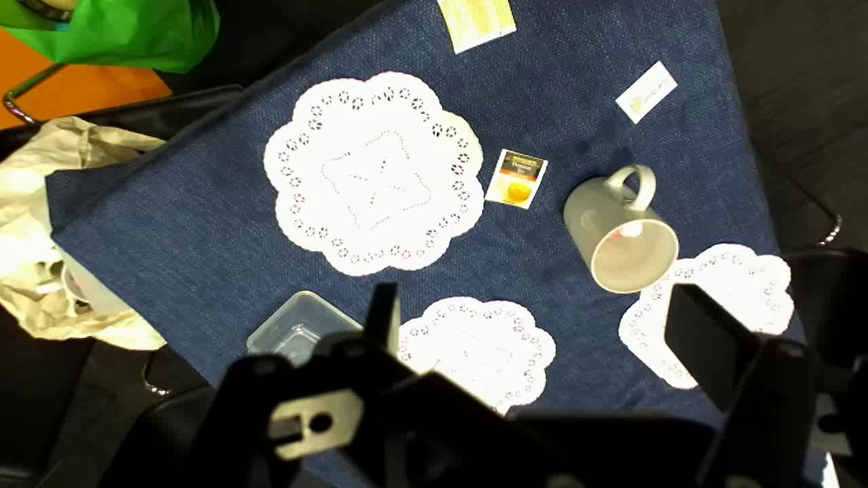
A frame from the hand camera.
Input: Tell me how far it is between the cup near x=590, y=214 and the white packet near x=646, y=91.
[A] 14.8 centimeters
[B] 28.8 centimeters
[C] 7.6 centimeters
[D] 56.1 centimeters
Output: [A] 14.8 centimeters
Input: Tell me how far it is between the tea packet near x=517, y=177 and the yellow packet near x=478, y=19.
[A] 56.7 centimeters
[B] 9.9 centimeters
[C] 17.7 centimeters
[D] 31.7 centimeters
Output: [C] 17.7 centimeters
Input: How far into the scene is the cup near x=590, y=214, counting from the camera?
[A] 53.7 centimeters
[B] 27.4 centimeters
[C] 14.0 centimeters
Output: [A] 53.7 centimeters
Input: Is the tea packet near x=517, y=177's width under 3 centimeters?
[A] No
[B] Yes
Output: [A] No
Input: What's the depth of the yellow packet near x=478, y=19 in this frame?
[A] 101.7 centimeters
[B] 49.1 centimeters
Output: [B] 49.1 centimeters
